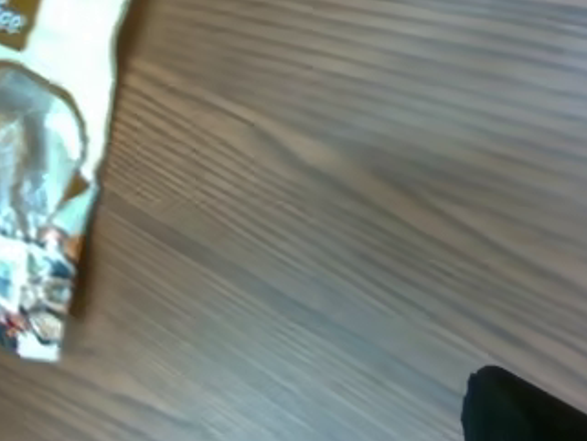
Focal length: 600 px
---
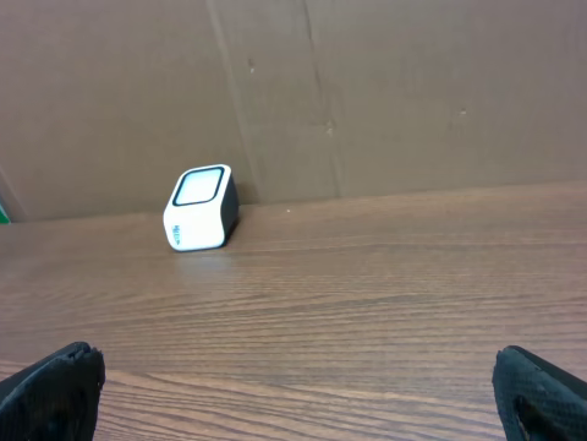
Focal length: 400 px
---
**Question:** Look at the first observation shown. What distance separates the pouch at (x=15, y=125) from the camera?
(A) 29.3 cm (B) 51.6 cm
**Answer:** A

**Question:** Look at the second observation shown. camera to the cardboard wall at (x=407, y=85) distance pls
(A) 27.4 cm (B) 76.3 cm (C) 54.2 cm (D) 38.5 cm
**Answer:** C

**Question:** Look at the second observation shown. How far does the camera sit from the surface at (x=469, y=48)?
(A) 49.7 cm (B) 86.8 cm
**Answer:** A

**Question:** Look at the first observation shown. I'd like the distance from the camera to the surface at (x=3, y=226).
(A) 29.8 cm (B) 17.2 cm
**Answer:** A

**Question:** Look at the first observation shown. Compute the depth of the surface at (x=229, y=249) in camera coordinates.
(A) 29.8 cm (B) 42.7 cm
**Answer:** A

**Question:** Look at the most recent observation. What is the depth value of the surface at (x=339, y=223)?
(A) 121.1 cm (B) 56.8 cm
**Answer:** B

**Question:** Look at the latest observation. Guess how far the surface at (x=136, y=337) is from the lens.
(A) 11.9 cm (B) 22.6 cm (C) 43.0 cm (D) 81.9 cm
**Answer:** C

